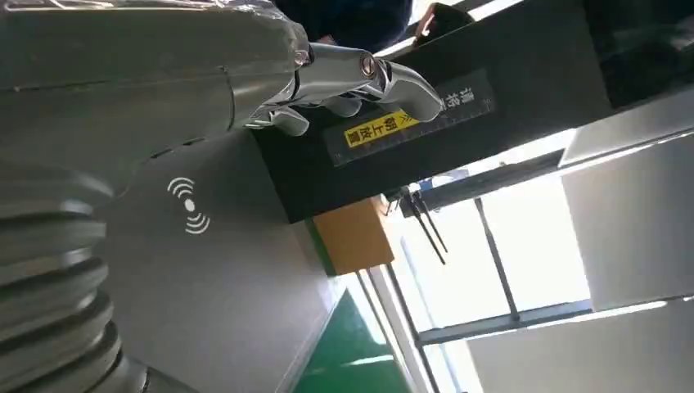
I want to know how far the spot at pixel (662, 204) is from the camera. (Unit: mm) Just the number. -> 2206
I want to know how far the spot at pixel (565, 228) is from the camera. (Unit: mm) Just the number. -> 2570
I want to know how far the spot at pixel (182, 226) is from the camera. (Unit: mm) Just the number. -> 287
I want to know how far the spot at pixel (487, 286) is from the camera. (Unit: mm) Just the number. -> 2817
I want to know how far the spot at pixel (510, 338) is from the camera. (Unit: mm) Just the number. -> 2708
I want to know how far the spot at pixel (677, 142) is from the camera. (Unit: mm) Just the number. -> 2150
